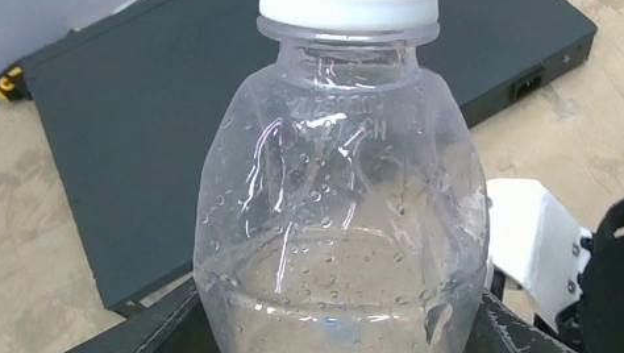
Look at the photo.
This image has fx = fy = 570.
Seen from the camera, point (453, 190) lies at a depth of 100 mm.
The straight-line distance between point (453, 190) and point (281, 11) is 42 mm.
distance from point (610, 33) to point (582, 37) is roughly 74 mm
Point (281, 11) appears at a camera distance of 93 mm.
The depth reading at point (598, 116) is 458 mm.
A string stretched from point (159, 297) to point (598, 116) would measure 380 mm.
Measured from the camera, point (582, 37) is 449 mm away.
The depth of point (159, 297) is 426 mm.
